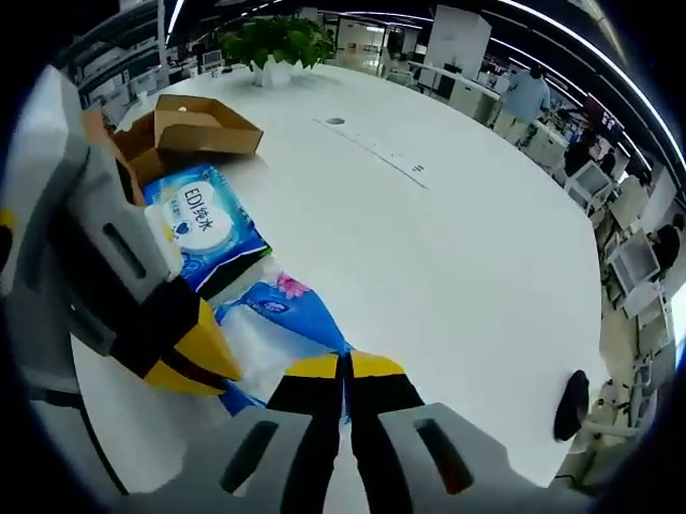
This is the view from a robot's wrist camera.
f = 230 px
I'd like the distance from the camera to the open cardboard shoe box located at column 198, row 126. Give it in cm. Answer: 20
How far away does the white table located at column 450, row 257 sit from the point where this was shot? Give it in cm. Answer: 24
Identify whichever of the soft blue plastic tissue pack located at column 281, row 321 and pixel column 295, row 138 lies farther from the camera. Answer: pixel column 295, row 138
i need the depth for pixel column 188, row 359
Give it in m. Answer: 0.08
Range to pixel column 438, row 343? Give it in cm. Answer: 18
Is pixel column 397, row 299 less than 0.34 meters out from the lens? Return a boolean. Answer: True
